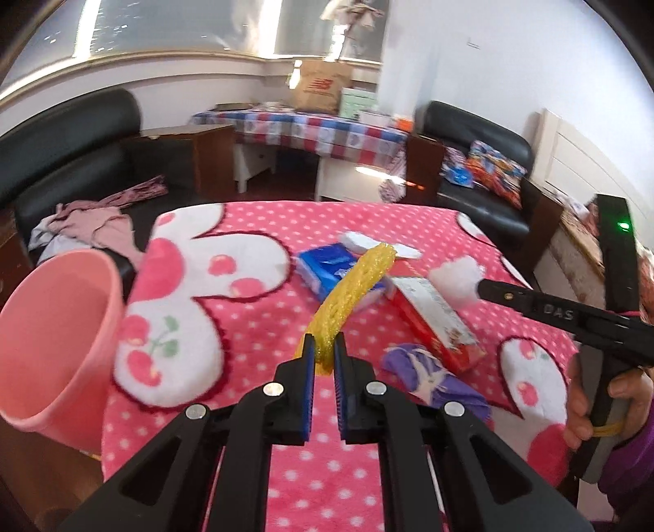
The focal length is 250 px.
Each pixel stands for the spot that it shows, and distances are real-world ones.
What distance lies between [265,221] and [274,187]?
143.1 cm

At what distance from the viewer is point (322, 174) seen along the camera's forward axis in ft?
4.256

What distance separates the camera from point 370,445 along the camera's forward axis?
0.465 feet

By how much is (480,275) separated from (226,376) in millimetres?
261

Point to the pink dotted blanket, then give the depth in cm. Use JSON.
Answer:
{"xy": [262, 323], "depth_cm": 20.9}

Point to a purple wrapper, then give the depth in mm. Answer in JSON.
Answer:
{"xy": [433, 381], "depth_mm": 162}

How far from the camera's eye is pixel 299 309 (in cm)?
22.6

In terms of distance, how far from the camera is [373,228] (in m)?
0.348

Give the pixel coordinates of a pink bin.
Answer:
(57,340)

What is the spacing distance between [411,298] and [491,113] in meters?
1.878

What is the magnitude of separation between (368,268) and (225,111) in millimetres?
1674

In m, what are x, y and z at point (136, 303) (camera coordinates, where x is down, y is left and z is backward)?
(0.024, 0.174, -0.184)

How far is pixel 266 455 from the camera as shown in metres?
0.054

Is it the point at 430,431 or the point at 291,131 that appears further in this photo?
the point at 291,131

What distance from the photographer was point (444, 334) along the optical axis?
194mm

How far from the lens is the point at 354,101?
3.993 ft

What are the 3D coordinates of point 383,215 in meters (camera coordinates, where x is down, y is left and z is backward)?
(-0.094, -0.087, -0.364)

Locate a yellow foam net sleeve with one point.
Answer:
[356, 287]

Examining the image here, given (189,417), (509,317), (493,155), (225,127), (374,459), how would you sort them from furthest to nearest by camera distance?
1. (493,155)
2. (225,127)
3. (509,317)
4. (374,459)
5. (189,417)

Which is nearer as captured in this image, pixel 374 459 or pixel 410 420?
pixel 410 420

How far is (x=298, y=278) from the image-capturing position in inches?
10.07
